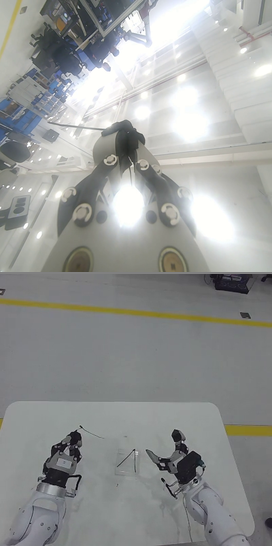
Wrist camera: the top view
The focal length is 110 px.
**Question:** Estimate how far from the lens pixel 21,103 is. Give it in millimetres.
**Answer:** 4309 millimetres.

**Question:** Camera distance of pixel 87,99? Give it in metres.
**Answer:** 12.353 metres.

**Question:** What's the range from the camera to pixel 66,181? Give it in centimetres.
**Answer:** 944.5 centimetres.

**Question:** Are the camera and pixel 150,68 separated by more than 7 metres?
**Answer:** Yes.

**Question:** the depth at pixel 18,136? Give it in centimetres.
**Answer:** 500.4 centimetres.

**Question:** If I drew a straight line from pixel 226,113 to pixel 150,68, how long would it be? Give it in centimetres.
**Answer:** 878.3 centimetres.

